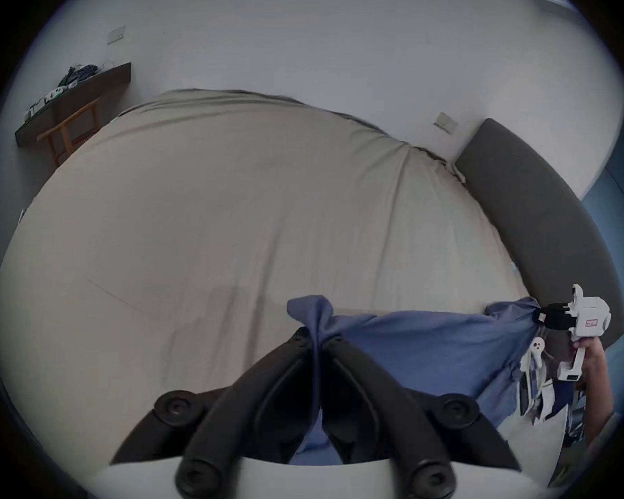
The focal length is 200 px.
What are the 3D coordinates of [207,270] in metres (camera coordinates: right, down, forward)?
(-0.152, 0.031, 0.261)

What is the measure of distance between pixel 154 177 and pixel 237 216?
238mm

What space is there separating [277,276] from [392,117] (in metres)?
1.14

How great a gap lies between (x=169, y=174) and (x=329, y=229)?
0.37m

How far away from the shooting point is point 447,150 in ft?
3.40

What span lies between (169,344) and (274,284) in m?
0.17

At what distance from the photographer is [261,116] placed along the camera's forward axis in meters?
0.62

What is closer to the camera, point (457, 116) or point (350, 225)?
point (350, 225)

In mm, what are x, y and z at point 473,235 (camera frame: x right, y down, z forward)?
(626, -49, 591)

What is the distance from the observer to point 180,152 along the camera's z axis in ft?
1.28

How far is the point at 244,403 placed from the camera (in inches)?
1.91

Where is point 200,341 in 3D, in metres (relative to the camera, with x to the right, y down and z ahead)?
(-0.140, 0.116, 0.206)

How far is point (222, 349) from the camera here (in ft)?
0.69

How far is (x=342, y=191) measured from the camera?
46.3cm

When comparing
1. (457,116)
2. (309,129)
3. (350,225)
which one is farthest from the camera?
(457,116)

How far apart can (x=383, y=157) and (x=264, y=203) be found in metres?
0.57

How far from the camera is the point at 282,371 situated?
0.222ft

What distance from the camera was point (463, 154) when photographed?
99.4cm

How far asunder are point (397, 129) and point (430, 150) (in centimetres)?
30.1

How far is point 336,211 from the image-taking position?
0.41 meters

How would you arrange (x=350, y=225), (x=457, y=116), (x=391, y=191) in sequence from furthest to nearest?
(x=457, y=116) > (x=391, y=191) > (x=350, y=225)

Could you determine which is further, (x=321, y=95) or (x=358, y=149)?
(x=321, y=95)
